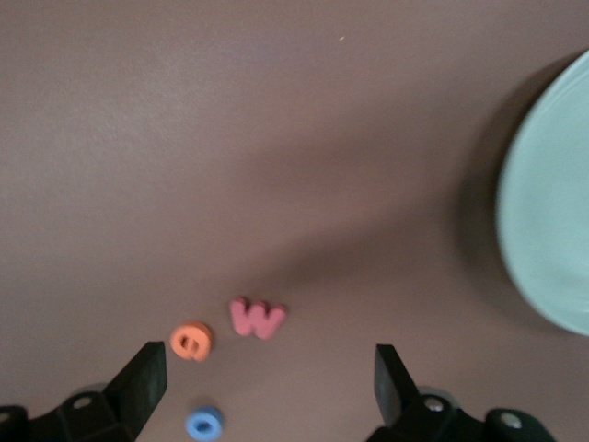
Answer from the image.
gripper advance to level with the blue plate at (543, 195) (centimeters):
7.0
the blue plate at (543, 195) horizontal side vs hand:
right
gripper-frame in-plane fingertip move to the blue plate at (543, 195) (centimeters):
right: 17.0 / up: 6.9
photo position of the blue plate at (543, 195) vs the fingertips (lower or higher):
higher
